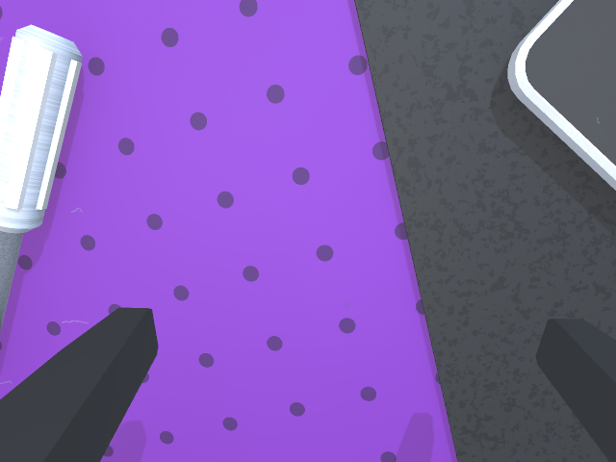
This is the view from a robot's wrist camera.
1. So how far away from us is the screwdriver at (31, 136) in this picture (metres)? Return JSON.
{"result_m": 0.114}
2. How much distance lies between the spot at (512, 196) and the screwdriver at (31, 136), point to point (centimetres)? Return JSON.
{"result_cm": 14.8}
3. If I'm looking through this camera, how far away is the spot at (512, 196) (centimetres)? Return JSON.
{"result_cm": 11.7}
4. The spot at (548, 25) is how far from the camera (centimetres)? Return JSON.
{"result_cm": 10.0}
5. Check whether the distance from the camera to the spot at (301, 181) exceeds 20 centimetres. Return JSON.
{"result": false}
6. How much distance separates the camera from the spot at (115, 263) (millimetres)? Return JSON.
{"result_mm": 137}
